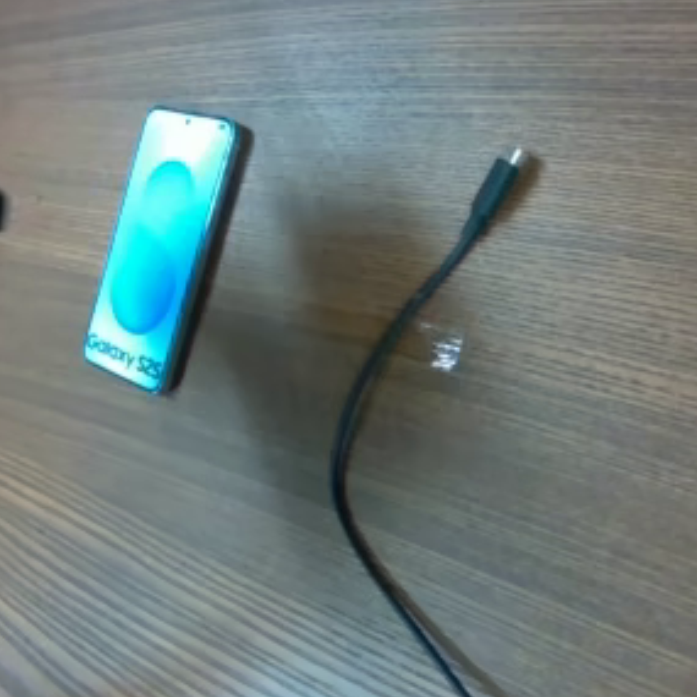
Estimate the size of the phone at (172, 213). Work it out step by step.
Real size ≈ 14.2 cm
Edge pixels: (127, 379), (200, 115)
Apparent size = √((200 − 127)² + (379 − 115)²) = 274 px
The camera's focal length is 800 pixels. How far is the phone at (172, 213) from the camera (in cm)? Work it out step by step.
Depth = focal length × real size ÷ apparent size = 800 × 14.2 ÷ 274 = 41.5 cm
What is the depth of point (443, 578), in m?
0.328
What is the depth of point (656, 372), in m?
0.288
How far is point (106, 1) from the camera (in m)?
0.465
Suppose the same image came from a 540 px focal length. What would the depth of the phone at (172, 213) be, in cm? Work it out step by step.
Depth = focal length × real size ÷ apparent size = 540 × 14.2 ÷ 274 = 28.0 cm
